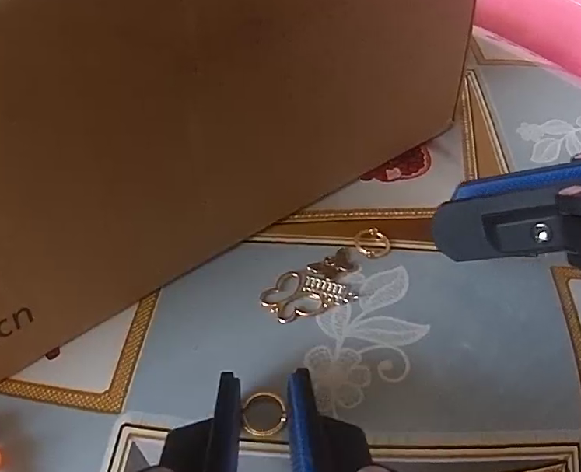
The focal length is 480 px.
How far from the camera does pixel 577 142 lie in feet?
0.696

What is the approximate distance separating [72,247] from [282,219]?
0.276 ft

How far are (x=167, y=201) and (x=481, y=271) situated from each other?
0.368 feet

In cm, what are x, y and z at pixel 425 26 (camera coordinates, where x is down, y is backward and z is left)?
(-8.3, -17.1, -5.4)

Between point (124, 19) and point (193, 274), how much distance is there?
0.306 feet

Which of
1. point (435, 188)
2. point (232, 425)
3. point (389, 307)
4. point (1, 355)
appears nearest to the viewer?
point (232, 425)

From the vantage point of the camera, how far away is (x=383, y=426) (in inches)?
4.88

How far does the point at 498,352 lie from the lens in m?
0.140

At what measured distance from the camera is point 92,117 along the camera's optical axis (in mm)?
107

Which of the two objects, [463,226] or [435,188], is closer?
[463,226]

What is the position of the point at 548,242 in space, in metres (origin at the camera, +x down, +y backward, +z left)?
(0.001, -0.114, -0.068)

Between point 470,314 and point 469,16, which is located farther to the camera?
point 469,16

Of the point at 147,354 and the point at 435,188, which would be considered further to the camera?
the point at 435,188

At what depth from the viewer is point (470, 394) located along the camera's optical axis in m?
0.130

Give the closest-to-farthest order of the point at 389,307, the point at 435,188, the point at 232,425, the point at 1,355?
the point at 232,425 → the point at 1,355 → the point at 389,307 → the point at 435,188

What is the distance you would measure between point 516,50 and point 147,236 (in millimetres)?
262

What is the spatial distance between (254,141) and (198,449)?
3.77 inches

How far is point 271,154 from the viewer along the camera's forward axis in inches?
6.19

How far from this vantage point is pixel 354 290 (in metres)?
0.159

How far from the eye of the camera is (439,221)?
5.62 inches

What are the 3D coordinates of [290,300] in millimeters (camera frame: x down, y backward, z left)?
(21, -156, 0)

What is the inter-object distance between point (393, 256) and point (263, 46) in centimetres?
8.6

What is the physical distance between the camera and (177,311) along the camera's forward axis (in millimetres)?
154
